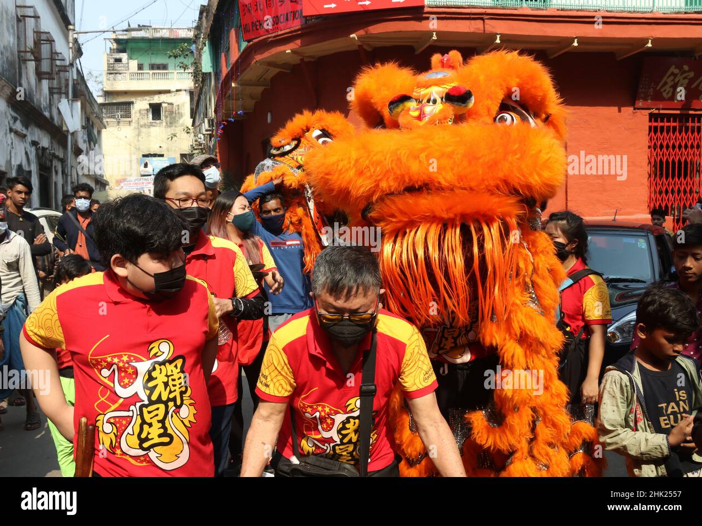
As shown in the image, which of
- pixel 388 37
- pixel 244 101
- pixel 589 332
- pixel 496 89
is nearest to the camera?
pixel 496 89

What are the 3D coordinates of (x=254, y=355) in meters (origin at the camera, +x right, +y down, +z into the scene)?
(-0.57, 0.55, 3.73)

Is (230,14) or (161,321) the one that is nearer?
(161,321)

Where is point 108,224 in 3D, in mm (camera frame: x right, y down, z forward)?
(-829, -133, 2172)

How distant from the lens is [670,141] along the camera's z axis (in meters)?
11.4

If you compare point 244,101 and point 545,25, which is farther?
point 244,101

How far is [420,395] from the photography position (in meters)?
2.29

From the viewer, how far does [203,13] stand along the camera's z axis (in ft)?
71.5

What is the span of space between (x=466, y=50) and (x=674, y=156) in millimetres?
4282

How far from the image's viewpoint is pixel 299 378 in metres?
2.27

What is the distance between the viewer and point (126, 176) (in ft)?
146

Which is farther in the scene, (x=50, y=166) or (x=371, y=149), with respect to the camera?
(x=50, y=166)

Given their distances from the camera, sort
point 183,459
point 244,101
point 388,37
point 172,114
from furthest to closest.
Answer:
point 172,114 → point 244,101 → point 388,37 → point 183,459

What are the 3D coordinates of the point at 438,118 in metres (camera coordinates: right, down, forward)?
(0.37, -0.61, 2.67)

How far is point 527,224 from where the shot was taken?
8.48 feet

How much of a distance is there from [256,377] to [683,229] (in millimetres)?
2691

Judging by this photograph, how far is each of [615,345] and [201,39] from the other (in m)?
19.2

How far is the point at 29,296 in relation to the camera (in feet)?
18.0

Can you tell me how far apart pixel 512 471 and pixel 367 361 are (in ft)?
2.66

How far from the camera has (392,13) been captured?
996cm

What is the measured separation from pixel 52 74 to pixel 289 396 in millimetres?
23324

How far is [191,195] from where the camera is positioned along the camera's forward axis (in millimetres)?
3051

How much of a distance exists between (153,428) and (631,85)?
37.2 ft
